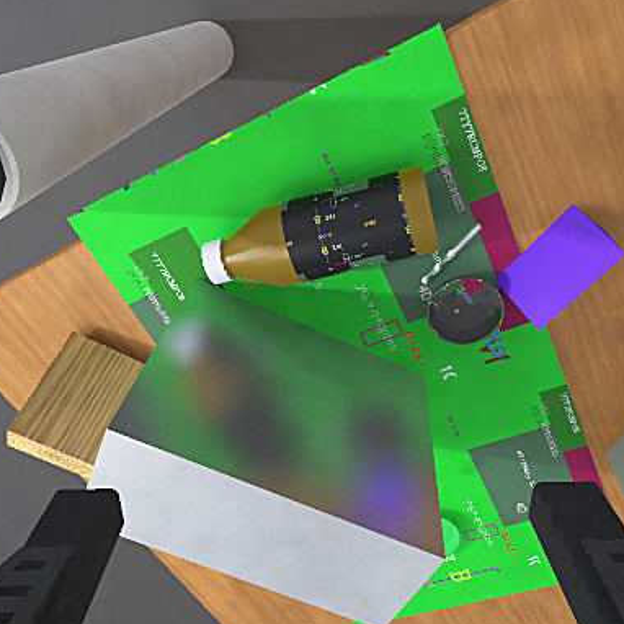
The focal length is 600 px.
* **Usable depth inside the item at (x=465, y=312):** 1.2 centimeters
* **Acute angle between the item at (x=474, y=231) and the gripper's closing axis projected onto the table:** 52°
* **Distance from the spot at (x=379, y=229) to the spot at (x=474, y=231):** 8.6 centimeters
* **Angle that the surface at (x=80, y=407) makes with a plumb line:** 23°
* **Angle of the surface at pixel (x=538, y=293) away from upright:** 42°
